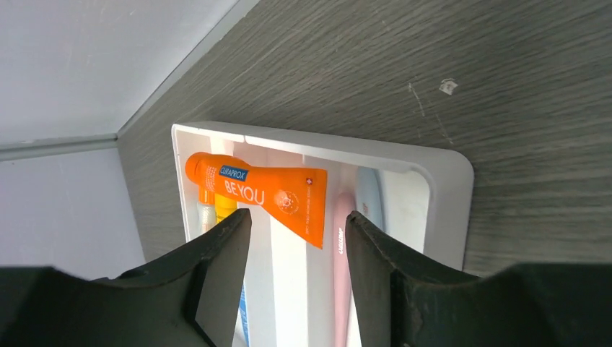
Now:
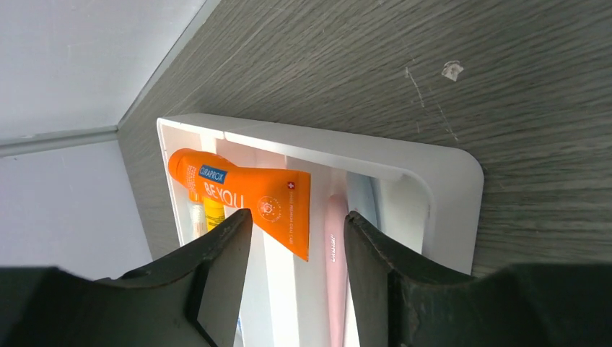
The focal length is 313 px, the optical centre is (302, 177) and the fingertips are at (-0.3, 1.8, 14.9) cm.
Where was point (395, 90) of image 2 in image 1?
[399, 101]
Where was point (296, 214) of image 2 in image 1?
[312, 207]
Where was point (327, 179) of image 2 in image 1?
[337, 178]
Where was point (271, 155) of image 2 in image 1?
[286, 156]
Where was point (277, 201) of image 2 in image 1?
[295, 196]
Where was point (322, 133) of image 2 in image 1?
[334, 138]
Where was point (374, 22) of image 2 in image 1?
[382, 45]
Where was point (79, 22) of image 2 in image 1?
[104, 33]
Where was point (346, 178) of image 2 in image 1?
[355, 176]
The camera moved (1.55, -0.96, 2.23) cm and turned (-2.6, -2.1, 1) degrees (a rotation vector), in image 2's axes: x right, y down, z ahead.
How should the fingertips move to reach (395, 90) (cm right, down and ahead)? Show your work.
Match in image 1: (399, 101)
Lens distortion: small
With the camera's turn undone = (399, 101) rotated by (2.6, 2.1, -1) degrees = (412, 83)
Disparity in x = 412 − 395 = 17 px
Pixels from centre = 412 − 302 = 110 px
Depth = (focal length × move right − pixels from centre × move ahead) / disparity = (313 × 1.55 − 110 × 2.23) / 17 = (485.15 − 245.3) / 17 = 239.85 / 17 = 14.1 cm
Right of the camera = (x − centre x) × depth / focal length = (395 − 302) × 14.1 / 313 = 4.2 cm
Down from the camera = (y − centre y) × depth / focal length = (90 − 177) × 14.1 / 313 = -3.9 cm
From the fingertips = (right, down, depth) − fingertips = (4.2, -3.9, 14.1) − (-0.3, 1.8, 14.9) = (4.5, -5.7, -0.8) cm
Between the fingers? no
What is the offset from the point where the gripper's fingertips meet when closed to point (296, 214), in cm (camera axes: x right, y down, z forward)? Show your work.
Match in image 1: (312, 207)
Lens distortion: small
With the camera's turn undone = (312, 207) rotated by (2.6, 2.1, -1) degrees = (324, 192)
Disparity in x = 324 − 296 = 28 px
Pixels from centre = 324 − 302 = 22 px
Depth = (focal length × move right − pixels from centre × move ahead) / disparity = (313 × 1.55 − 22 × 2.23) / 28 = (485.15 − 49.06) / 28 = 436.09 / 28 = 15.6 cm
Right of the camera = (x − centre x) × depth / focal length = (296 − 302) × 15.6 / 313 = -0.3 cm
Down from the camera = (y − centre y) × depth / focal length = (214 − 177) × 15.6 / 313 = 1.8 cm
From the fingertips = (right, down, depth) − fingertips = (-0.3, 1.8, 15.6) − (-0.3, 1.8, 14.9) = (0.0, 0.0, 0.7) cm
Between the fingers? yes
